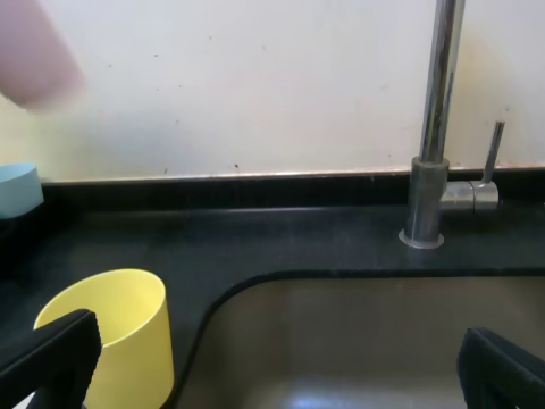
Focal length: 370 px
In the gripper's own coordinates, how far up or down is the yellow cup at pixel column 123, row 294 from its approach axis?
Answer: Go 0.108 meters down.
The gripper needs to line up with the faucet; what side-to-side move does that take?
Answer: Should be 0.158 meters right.
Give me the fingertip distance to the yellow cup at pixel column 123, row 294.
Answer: I'd put it at 0.210 meters.
